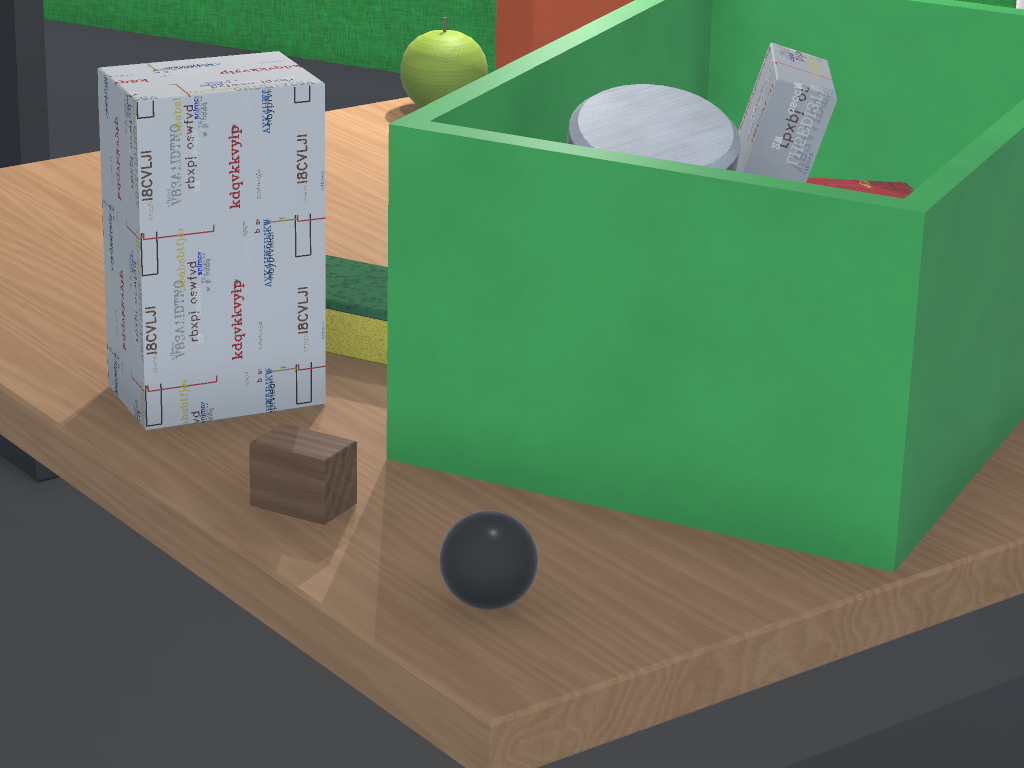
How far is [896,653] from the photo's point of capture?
2.468 meters

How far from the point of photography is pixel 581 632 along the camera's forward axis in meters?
1.127

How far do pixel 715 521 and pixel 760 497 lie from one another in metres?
0.027

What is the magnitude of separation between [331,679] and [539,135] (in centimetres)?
112.9

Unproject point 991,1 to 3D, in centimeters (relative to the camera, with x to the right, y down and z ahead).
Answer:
(70.0, -55.8, 385.9)

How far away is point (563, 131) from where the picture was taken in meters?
1.378

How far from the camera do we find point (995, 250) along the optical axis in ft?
4.089

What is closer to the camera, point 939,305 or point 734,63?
point 939,305

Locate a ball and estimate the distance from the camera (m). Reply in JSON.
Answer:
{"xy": [488, 560], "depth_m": 1.120}

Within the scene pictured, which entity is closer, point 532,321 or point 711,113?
point 532,321

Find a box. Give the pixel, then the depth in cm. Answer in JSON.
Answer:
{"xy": [213, 237], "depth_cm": 129.7}

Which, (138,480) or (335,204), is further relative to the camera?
(335,204)

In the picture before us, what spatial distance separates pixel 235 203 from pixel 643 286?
0.222 m

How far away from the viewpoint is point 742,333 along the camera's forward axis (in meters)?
1.184

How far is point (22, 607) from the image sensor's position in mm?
2513

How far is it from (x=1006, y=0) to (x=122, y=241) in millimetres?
2742

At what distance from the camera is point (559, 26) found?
3.360m

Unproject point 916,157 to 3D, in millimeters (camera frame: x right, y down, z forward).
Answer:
(231, -130, 1512)

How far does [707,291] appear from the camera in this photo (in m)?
1.185
